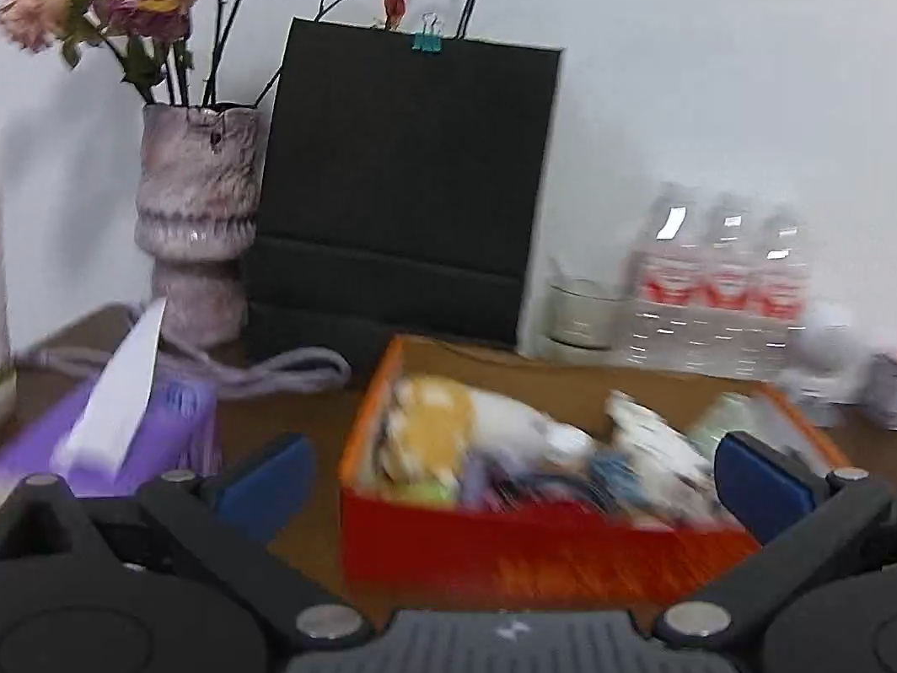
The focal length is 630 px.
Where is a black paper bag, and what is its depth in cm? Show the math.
Location: (410, 191)
Endpoints: (373, 360), (419, 44)
Size in the image = √((419 − 373)² + (360 − 44)²) = 319 px
True size ≈ 28.5 cm
Distance = focal length × true size / size in the image = 630 × 28.5 / 319 = 56.3 cm
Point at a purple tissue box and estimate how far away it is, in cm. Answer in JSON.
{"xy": [106, 435], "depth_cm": 26.1}
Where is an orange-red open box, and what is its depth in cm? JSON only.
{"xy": [536, 553], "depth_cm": 30.8}
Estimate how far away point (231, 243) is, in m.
0.552
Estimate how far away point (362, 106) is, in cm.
52.3
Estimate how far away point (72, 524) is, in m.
0.069
